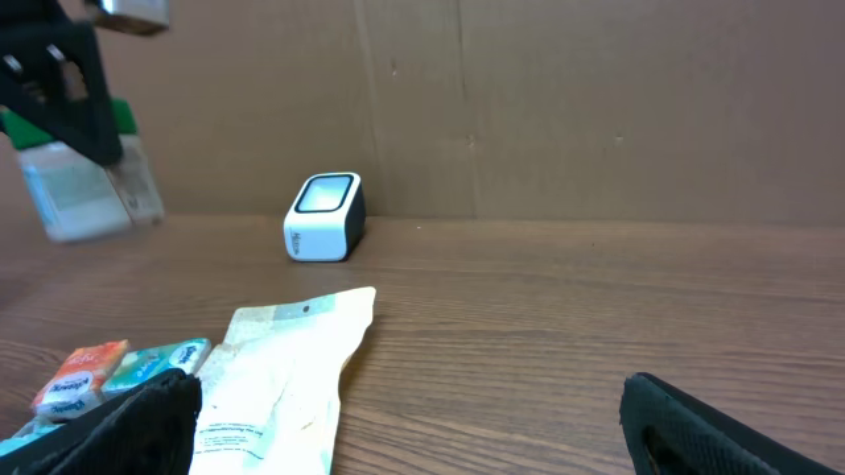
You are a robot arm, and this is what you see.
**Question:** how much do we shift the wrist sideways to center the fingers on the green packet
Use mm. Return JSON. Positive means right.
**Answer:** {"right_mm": -214}

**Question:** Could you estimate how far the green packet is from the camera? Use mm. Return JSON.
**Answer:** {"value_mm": 383}

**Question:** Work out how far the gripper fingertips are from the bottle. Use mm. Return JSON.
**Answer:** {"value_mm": 261}

